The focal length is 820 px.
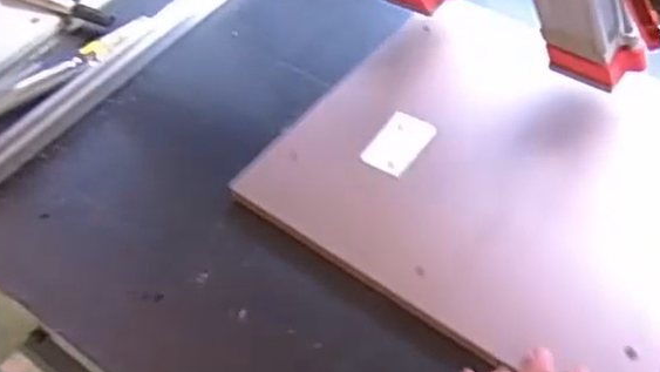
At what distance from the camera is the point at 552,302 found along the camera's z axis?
1.986 ft

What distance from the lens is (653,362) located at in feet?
1.814

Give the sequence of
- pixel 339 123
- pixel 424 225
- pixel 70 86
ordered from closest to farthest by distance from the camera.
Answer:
1. pixel 424 225
2. pixel 339 123
3. pixel 70 86

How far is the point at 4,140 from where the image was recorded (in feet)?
2.729

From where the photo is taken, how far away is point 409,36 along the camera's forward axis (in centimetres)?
80.0

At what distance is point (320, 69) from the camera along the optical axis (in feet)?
2.775

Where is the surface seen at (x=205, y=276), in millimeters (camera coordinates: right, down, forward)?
(-98, 72, 694)

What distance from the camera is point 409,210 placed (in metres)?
0.679

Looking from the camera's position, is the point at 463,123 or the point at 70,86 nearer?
the point at 463,123

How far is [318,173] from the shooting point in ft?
2.352

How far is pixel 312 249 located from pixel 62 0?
45.5 centimetres

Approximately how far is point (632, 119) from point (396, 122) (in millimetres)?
211

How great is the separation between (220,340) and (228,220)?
0.342 ft

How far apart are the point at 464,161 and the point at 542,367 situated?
0.211 m

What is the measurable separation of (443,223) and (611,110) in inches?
7.40

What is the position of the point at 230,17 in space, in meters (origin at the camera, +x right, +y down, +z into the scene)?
(-0.107, -0.184, 0.908)

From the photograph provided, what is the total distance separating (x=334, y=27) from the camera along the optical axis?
0.874m

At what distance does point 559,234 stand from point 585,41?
0.157 metres

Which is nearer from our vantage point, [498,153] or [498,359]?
[498,359]

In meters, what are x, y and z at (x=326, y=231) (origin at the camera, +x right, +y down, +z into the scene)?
(-0.002, 0.036, 0.675)

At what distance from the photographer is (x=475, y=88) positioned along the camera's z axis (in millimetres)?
732

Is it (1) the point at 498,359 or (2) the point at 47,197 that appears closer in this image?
(1) the point at 498,359

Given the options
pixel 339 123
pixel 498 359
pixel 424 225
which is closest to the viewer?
pixel 498 359
